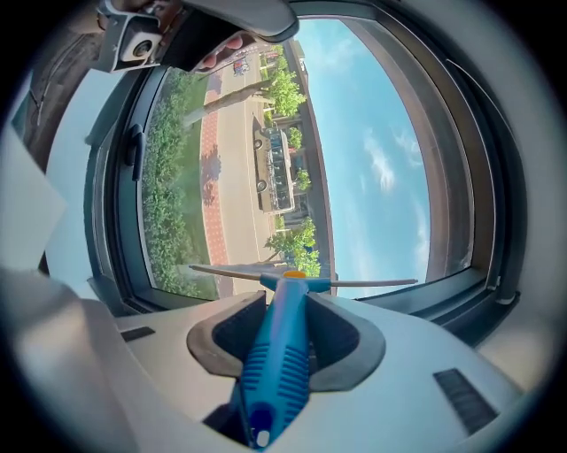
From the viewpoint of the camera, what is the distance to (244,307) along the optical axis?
0.074 meters

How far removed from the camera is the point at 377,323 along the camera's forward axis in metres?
0.049

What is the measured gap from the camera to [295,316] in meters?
0.081

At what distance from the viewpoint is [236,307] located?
0.070 metres

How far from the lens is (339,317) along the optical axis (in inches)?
2.46

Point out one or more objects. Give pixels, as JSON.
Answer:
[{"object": "squeegee", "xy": [279, 358]}]

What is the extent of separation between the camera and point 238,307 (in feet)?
0.234

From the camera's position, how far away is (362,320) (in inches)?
2.12

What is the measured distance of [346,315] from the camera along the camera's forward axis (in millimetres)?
61
